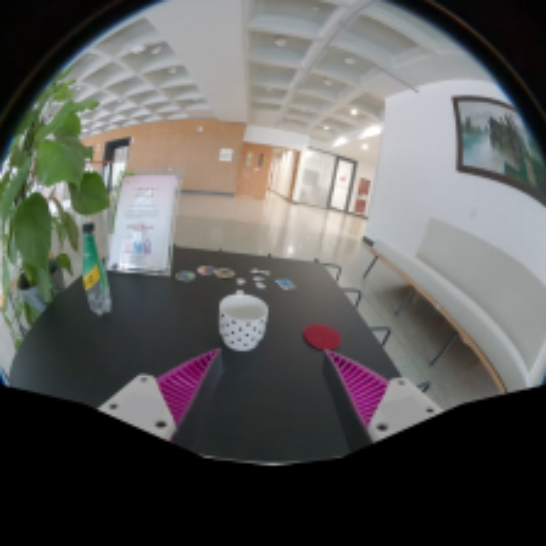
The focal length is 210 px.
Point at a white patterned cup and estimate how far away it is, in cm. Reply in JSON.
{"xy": [247, 330], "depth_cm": 35.7}
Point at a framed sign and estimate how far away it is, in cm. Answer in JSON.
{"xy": [140, 242], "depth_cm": 56.0}
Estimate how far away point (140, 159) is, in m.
5.933
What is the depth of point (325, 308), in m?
0.586
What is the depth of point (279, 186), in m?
7.432
